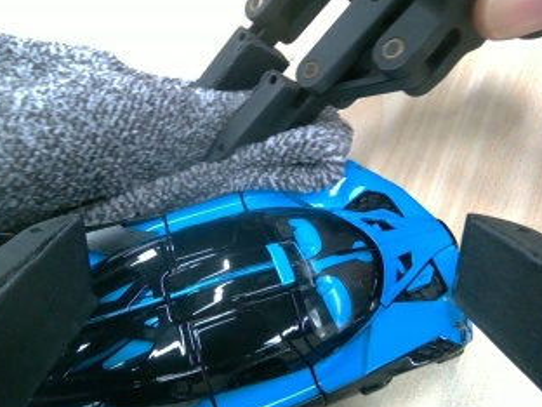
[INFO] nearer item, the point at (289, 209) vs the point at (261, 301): The point at (261, 301)
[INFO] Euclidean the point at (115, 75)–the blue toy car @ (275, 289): 3.0 in
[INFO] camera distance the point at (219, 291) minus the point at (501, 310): 0.8 in
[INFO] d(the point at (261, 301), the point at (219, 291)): 0.4 in
